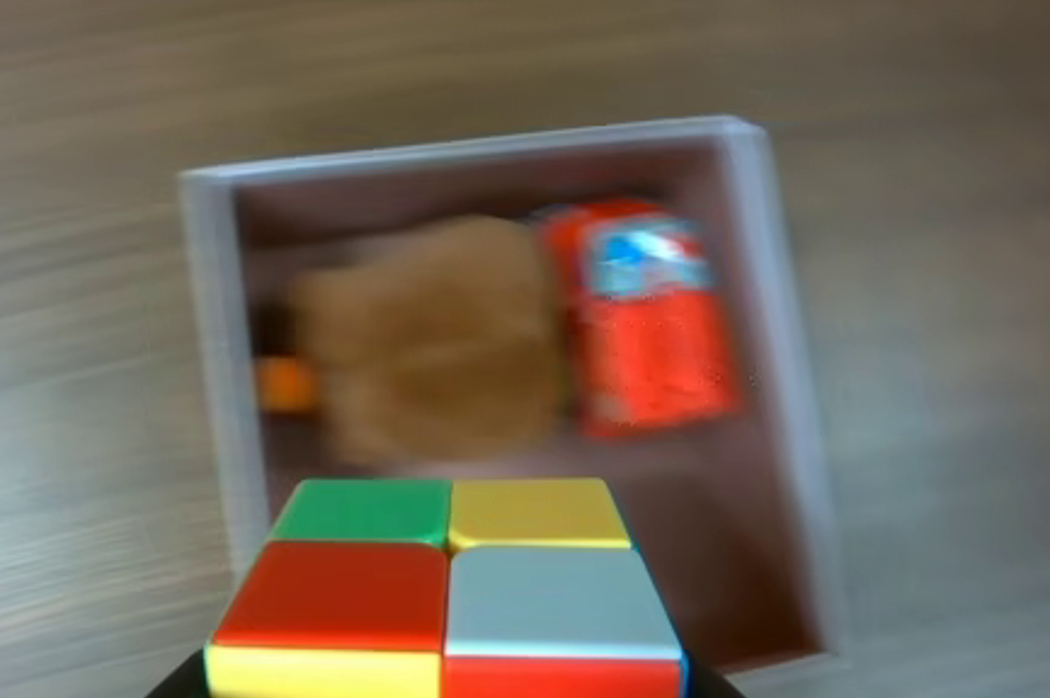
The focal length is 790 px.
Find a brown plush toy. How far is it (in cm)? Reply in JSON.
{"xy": [428, 323], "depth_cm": 27.1}
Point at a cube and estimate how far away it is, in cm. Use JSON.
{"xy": [331, 636], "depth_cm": 8.2}
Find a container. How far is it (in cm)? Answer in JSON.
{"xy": [718, 483], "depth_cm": 34.7}
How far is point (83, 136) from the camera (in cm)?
33.9
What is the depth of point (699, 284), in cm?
29.1
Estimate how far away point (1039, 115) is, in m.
0.399
